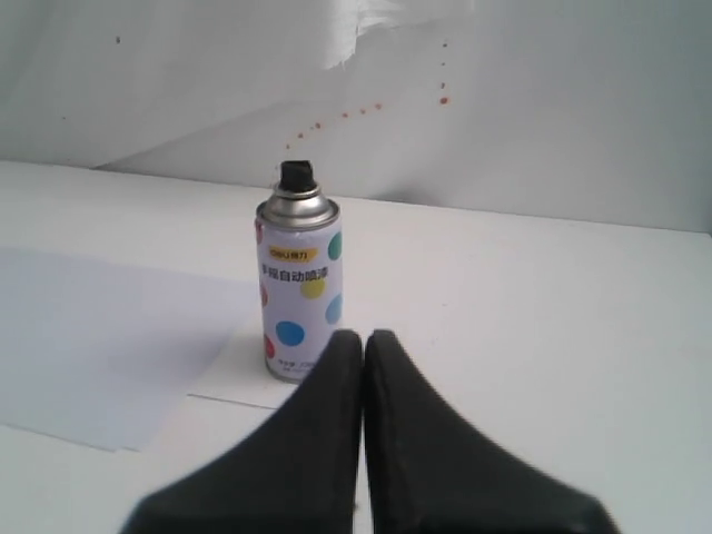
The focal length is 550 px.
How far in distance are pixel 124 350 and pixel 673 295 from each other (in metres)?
0.502

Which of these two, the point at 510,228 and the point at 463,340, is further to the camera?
the point at 510,228

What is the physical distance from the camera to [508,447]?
1.190ft

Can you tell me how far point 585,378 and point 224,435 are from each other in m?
0.271

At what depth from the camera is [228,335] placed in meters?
0.465

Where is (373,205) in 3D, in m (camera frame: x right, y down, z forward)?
(0.024, -0.053, 0.722)

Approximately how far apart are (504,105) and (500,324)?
281mm

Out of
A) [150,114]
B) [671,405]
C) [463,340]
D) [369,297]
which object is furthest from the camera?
[150,114]

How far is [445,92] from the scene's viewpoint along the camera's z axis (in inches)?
25.41

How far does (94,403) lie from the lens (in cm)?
39.2

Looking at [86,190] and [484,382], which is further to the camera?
[86,190]

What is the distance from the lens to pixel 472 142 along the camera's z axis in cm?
66.8

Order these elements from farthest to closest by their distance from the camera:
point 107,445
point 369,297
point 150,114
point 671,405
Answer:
point 150,114 > point 369,297 > point 671,405 > point 107,445

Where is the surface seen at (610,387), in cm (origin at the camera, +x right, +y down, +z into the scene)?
(19.2, 10.7, 41.6)

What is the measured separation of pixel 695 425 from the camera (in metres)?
0.383

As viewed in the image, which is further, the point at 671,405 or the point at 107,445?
the point at 671,405

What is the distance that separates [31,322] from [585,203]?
60.3cm

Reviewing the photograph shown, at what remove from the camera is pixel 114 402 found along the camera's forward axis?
0.393m

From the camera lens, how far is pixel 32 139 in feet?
2.679

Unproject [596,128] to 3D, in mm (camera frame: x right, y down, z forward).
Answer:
(273, -133, 625)

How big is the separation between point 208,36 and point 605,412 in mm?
582

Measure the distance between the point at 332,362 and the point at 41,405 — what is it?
36.4 cm

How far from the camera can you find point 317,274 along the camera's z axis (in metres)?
0.375
